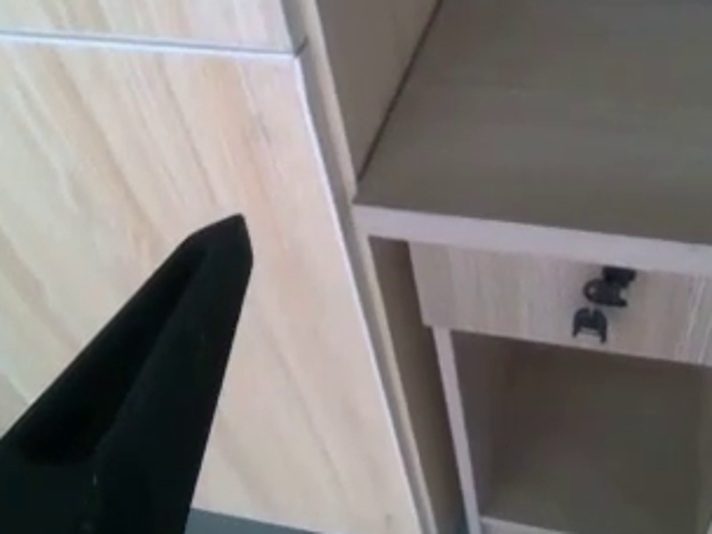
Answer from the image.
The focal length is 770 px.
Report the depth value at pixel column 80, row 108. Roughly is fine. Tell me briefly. Roughly 0.47m from the viewpoint.
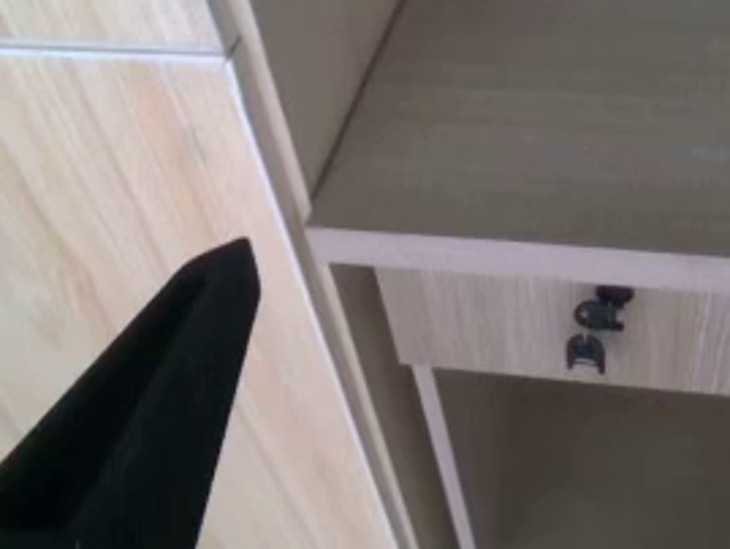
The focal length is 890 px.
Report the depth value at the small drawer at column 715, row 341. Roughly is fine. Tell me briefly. Roughly 0.46m from the viewpoint.
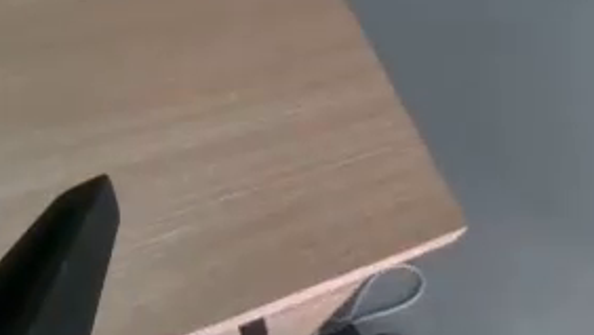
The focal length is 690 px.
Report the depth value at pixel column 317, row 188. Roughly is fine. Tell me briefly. Roughly 0.49m from the viewpoint.
